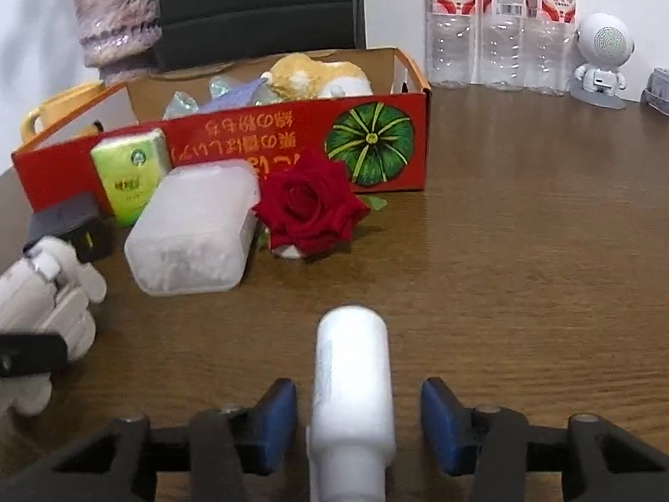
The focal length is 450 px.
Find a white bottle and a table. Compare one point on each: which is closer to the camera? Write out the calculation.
White bottle: pixel (354, 373), depth ≈ 12.8 cm
Table: pixel (542, 270), depth ≈ 23.4 cm
Depths: 12.8 < 23.4
Closer: white bottle
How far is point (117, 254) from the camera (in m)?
0.269
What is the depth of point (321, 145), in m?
0.286
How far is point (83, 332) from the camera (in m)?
0.189
